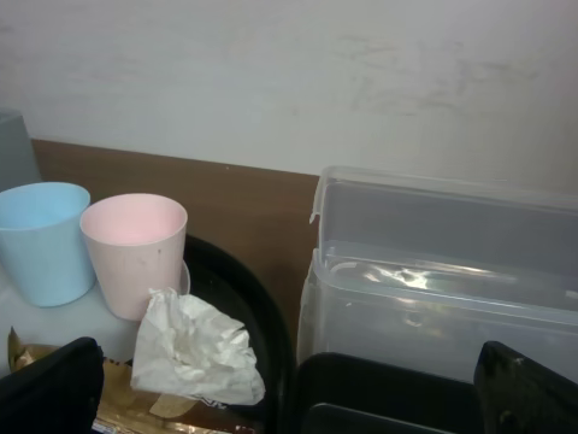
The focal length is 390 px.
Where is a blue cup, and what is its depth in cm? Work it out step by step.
Pixel: (29, 216)
Opposite edges: (31, 184), (39, 306)
Span in the image = √((39 - 31)² + (306 - 184)²) = 122 px
True span ≈ 10.1 cm
Depth = focal length × true span / span in the image = 390 × 10.1 / 122 = 32.3 cm
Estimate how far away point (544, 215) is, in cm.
37.5
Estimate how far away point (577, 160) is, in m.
0.56
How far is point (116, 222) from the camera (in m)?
0.31
